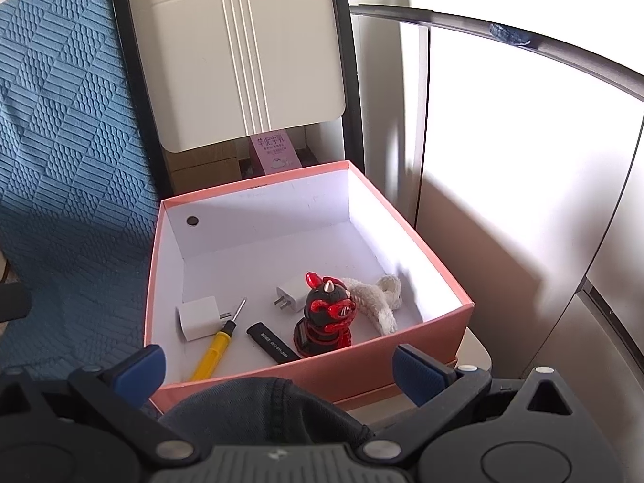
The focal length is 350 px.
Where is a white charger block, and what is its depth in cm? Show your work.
Position in the image: (200, 318)
Edge pixels: (180, 323), (219, 313)
Size in pixels = √((219 − 180)² + (323 − 313)²) = 40 px
True size ≈ 5.0 cm
Distance from the camera = focal length × true size ÷ size in pixels = 350 × 5.0 ÷ 40 = 43.8 cm
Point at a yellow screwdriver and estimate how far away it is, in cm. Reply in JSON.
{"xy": [214, 354], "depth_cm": 41.4}
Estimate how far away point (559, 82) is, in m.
0.234
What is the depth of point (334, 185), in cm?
54.3
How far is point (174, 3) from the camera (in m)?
0.365
